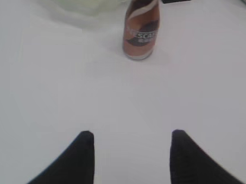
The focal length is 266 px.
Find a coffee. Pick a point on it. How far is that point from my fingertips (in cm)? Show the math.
Where the fingertips would meet: at (133, 149), depth ≈ 12.0 cm
Coffee: at (143, 12), depth ≈ 40.5 cm
Ahead = object depth − fingertip depth = 40.5 − 12.0 = 28.5 cm
Right of the fingertips ≈ 2.1 cm
Down from the fingertips ≈ -13.3 cm
Total distance = √(ahead² + right² + down²) = √(28.5² + 2.1² + (-13.3)²) = 31.5 cm
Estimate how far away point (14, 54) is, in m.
0.455
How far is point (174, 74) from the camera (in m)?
0.467
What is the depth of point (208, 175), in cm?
8.2
